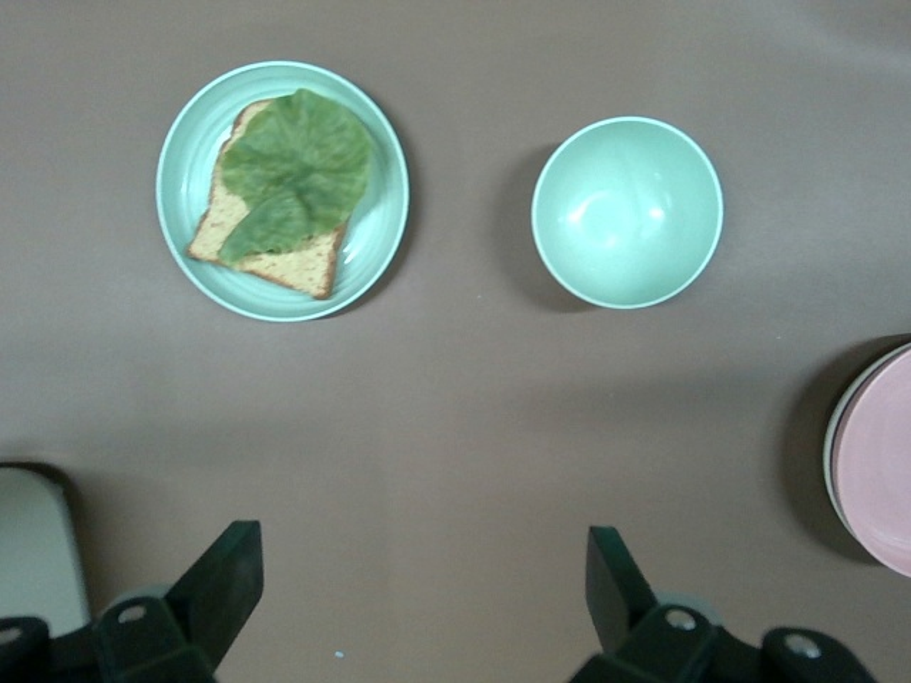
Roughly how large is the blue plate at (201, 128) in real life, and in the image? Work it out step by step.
Real size ≈ 20.0 cm
Opposite edges: (283, 61), (283, 320)
Size in pixels = 320 - 61 = 259 px
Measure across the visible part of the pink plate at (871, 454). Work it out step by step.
Real size ≈ 14.2 cm
Opposite edges: (871, 376), (871, 554)
Size in pixels = 554 - 376 = 178 px
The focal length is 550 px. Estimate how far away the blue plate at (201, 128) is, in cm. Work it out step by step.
Distance = focal length * real size / size in pixels = 550 * 20.0 / 259 = 42.5 cm
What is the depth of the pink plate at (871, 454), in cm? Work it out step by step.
Distance = focal length * real size / size in pixels = 550 * 14.2 / 178 = 43.9 cm
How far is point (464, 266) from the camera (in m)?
0.451
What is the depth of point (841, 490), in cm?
42.2
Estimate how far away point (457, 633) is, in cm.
48.3
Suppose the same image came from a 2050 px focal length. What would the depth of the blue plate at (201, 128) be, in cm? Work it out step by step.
Distance = focal length * real size / size in pixels = 2050 * 20.0 / 259 = 158.3 cm
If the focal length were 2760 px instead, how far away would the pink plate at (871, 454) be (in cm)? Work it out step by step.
Distance = focal length * real size / size in pixels = 2760 * 14.2 / 178 = 220.2 cm
